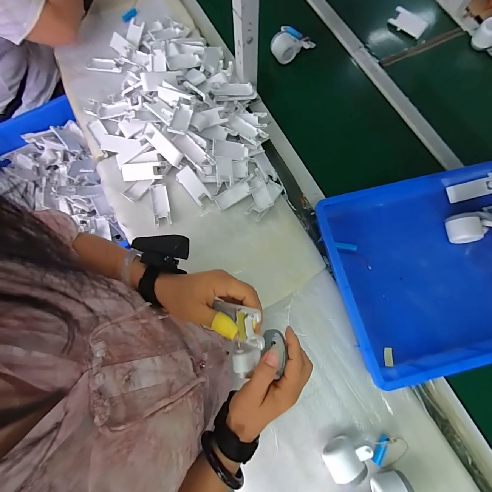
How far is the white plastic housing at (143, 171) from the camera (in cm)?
62.0
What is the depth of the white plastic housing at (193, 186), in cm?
61.3
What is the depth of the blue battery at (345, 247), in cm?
58.5
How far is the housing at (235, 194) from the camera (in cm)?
61.5
